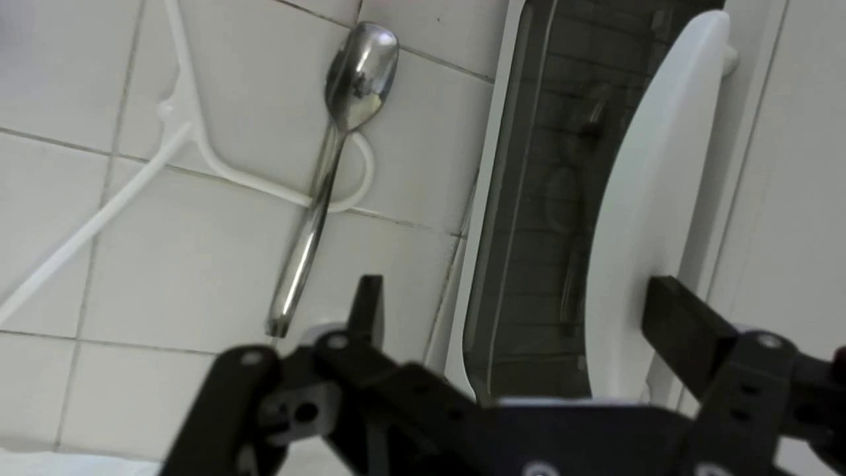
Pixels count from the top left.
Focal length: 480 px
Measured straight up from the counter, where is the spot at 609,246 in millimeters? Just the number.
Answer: 193
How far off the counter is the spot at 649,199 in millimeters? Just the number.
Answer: 201
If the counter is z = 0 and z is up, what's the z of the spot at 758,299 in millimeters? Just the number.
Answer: 212
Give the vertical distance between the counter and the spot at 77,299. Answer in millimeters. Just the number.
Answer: 0
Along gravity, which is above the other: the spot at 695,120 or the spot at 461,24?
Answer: spot at 695,120
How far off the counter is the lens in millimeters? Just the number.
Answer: 320
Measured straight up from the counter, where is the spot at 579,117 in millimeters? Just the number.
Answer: 66
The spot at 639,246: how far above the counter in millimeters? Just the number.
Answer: 201
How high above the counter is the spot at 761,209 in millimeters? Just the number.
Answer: 207
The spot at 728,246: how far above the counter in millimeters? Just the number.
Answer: 205
